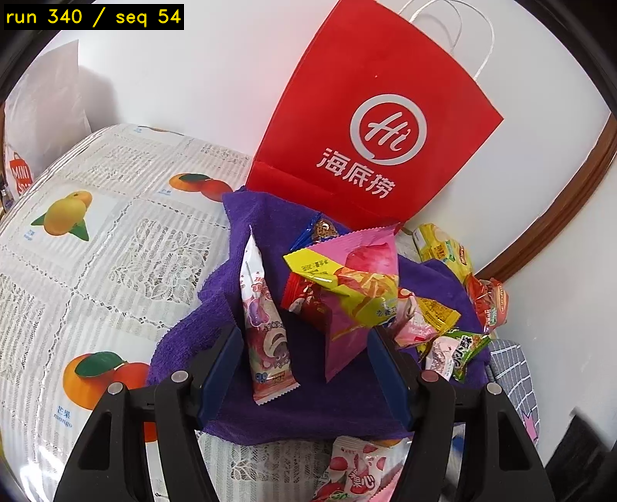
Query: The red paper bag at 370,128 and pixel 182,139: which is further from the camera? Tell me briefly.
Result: Pixel 182,139.
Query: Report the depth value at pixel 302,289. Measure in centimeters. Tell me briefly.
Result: Roughly 19.4 centimeters.
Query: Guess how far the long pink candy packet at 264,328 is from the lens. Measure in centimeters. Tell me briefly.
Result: Its depth is about 15.1 centimeters.
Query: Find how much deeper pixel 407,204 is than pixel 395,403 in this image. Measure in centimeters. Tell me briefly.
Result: Depth difference is 21.1 centimeters.
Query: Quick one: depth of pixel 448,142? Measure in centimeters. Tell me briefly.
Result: Somewhere near 20.4 centimeters.
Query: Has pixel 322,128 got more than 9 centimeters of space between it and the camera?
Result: Yes
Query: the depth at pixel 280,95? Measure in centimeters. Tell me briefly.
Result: Approximately 27.2 centimeters.
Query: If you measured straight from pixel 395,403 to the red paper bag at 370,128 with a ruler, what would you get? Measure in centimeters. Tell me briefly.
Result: They're about 23.6 centimeters apart.
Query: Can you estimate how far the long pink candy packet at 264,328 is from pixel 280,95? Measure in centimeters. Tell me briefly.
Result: They're about 31.2 centimeters apart.
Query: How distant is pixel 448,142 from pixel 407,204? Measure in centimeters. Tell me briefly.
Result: 10.3 centimeters
